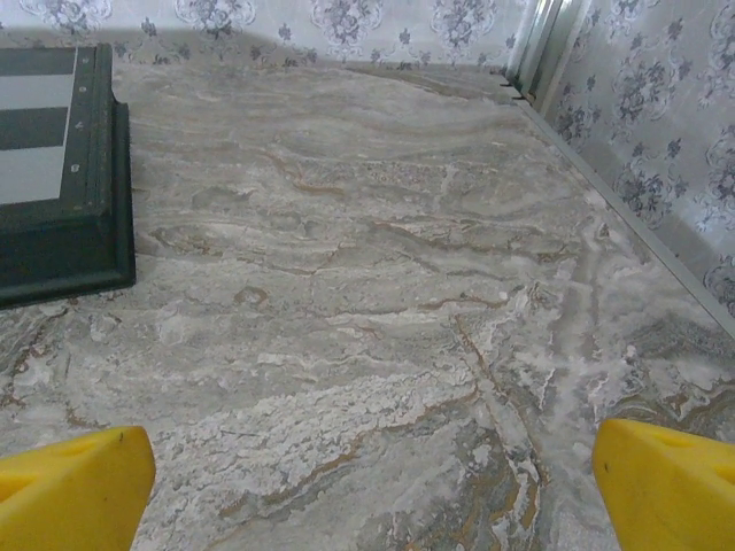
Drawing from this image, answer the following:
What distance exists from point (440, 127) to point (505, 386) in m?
0.223

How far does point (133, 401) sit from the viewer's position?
16.7cm

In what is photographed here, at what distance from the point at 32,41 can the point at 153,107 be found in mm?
160

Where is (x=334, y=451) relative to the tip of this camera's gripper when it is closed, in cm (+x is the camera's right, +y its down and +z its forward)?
(-1.4, 2.9, 6.9)

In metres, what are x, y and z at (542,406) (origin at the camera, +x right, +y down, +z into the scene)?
(0.072, 0.054, 0.185)

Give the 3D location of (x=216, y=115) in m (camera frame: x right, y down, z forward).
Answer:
(-0.110, -0.116, 0.321)

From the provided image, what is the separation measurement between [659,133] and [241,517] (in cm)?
39.2

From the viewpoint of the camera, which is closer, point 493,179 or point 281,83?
point 493,179

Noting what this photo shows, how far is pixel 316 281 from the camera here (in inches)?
8.64

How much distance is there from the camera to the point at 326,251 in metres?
0.235

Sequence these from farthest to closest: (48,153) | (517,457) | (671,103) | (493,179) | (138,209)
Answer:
(671,103) → (493,179) → (138,209) → (48,153) → (517,457)

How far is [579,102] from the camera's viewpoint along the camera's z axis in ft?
1.425

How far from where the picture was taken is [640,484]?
0.263ft

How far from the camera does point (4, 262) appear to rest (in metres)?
0.178

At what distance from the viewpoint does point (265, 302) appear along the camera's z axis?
20.7 cm

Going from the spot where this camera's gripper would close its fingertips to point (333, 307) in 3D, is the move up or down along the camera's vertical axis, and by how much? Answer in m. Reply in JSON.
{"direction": "up", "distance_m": 0.021}

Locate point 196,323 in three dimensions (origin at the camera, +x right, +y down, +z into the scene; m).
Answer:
(-0.075, 0.021, 0.195)

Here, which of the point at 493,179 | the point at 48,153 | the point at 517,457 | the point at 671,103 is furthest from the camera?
the point at 671,103

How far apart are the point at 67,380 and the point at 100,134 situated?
4.63 inches

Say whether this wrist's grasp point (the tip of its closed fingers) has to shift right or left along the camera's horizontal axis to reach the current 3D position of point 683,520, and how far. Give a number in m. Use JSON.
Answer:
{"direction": "right", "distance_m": 0.048}

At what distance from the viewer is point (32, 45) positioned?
0.376 m

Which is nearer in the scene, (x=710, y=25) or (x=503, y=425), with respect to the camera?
(x=503, y=425)

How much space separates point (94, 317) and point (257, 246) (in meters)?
0.080

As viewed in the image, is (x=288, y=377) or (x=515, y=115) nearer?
(x=288, y=377)

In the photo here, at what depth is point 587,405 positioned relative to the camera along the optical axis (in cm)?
18.7

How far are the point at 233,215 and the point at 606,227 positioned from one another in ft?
0.737

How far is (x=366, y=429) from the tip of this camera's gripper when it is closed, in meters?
0.080
